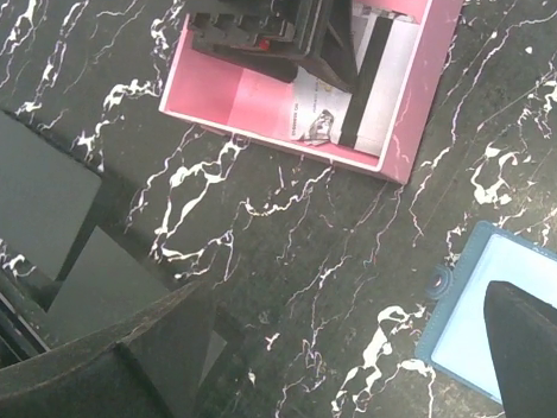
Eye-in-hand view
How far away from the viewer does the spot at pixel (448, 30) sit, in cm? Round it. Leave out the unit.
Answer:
34
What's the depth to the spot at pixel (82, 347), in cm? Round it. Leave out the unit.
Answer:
10
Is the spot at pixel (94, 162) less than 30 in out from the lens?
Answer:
Yes
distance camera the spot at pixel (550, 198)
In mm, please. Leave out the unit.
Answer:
319
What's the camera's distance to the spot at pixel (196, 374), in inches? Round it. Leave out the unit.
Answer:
5
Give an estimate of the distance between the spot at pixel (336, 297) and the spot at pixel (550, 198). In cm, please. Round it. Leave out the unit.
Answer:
17
